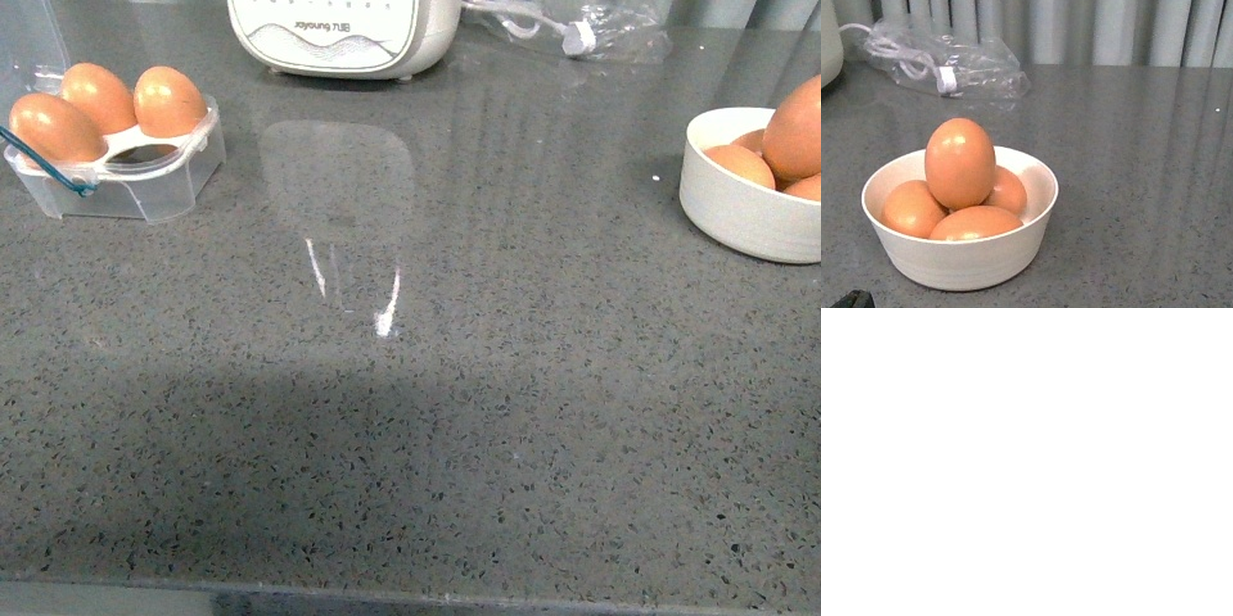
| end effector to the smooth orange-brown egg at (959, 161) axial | 178 millimetres. |
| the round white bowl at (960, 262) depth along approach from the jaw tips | 135 millimetres. |
